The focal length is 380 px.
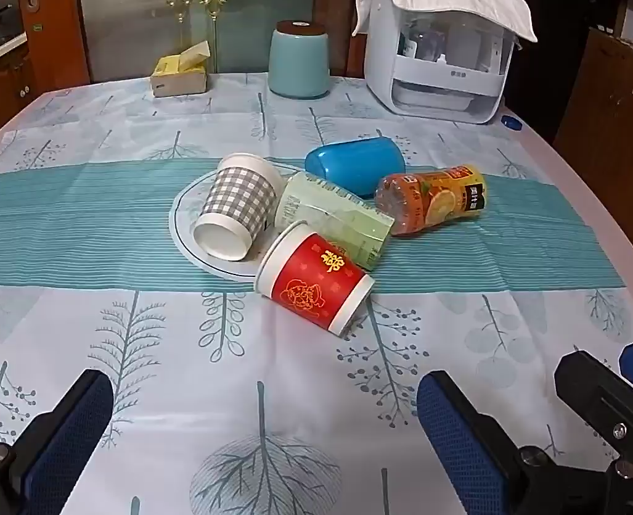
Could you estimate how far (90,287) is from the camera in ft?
1.01

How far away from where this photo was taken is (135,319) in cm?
29.0

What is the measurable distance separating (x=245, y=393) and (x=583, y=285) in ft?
1.38

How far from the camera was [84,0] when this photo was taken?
22.26 inches

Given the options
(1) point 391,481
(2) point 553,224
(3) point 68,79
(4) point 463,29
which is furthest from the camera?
(3) point 68,79

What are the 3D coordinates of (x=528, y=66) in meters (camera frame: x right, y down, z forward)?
(1.351, -1.159, 1.863)

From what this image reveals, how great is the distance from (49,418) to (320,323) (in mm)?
228

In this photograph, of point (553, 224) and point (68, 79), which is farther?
point (68, 79)

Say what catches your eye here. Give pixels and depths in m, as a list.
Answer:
- tissue box [178, 77]: 0.605 m
- teal canister [300, 61]: 0.598 m
- blue bottle cap [513, 123]: 0.702 m
- red paper cup [315, 278]: 0.278 m
- pale green cup [334, 216]: 0.335 m
- white appliance [442, 55]: 0.567 m

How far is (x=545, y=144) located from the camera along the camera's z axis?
68.5 centimetres

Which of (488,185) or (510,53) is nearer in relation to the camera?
(488,185)

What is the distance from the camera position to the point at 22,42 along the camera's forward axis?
1.27 m

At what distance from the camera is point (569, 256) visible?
429 mm

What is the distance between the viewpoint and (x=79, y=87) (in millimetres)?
672

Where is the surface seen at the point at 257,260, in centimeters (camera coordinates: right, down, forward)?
(-5.5, 0.3, 35.6)

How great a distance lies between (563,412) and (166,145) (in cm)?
57.7

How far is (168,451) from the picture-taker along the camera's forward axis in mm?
220

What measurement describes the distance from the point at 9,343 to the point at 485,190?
51.5 centimetres
